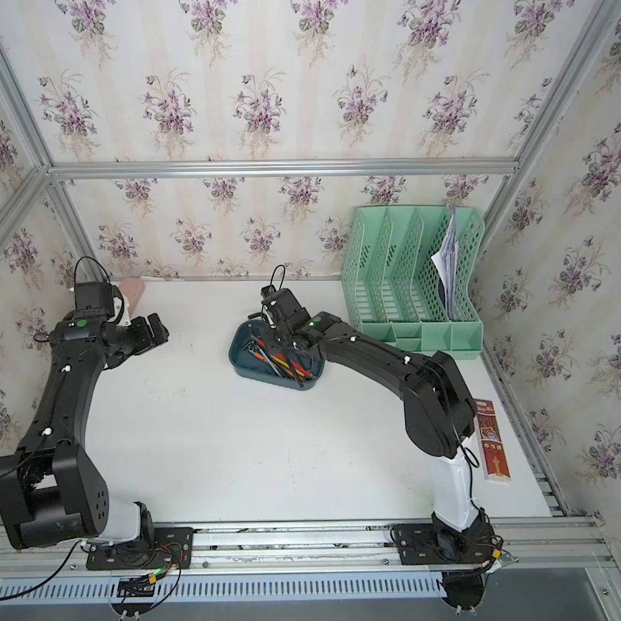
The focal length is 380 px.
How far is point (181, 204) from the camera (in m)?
1.076
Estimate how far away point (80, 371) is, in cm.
51.3
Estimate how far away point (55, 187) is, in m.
0.981
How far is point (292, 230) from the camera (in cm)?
114.8
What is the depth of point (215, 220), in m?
1.110
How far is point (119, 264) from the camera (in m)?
1.226
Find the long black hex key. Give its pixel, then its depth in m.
(267, 357), 1.016 m
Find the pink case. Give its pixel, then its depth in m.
(132, 286), 1.177 m
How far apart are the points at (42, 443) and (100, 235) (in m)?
0.846
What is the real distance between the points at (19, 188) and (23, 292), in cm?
24.2
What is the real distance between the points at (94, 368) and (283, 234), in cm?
75.1
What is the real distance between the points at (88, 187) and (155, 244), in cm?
24.1
